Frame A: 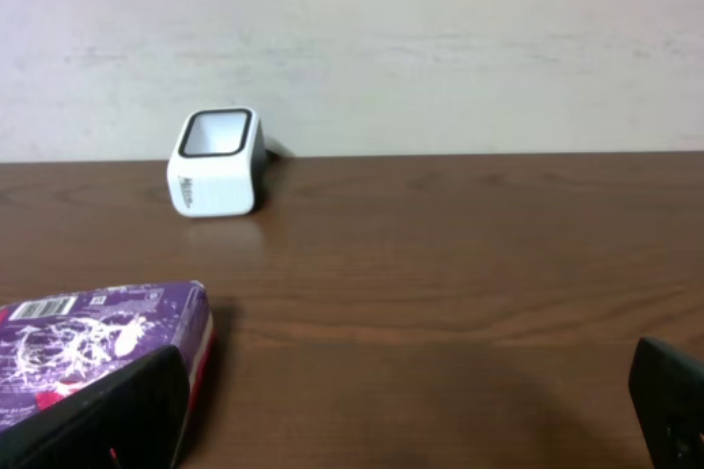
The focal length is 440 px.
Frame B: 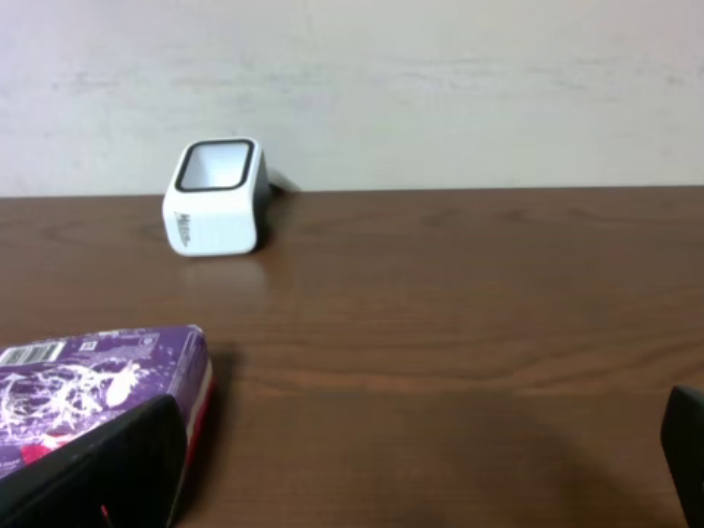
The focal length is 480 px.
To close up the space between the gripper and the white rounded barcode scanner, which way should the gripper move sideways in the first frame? left
